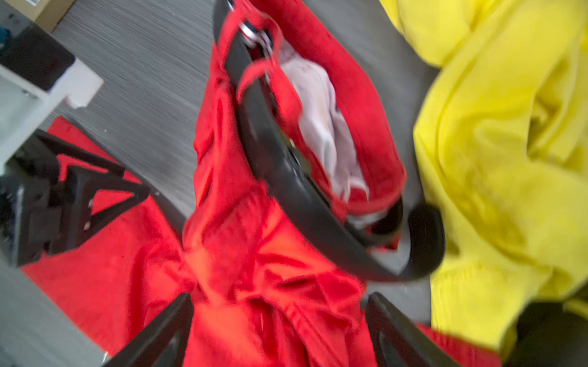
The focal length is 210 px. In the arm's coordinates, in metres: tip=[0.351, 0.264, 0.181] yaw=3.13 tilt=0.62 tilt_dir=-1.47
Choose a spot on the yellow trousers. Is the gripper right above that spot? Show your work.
Yellow trousers: pixel (493, 159)
Spot straight below the gripper: (294, 260)
Gap right in the image ≈ 0.193 m
Gap up in the image ≈ 0.090 m
Image right, in the arm's axes = (cos(yaw), sin(yaw)) = (cos(3.13), sin(3.13)) = (-1.000, 0.012)
Image up, in the arm's axes = (-sin(yaw), cos(yaw)) = (-0.012, -1.000)
Move = gap right × image right + gap up × image up = 0.193 × (-1.000, 0.012) + 0.090 × (-0.012, -1.000) = (-0.194, -0.088) m
New position = tip + move = (0.351, 0.264) + (-0.194, -0.088) = (0.157, 0.176) m
Distance to move = √((-0.194)² + (-0.088)²) = 0.213 m
Lined up (within 0.02 m)? 0.213 ≥ 0.02, so no
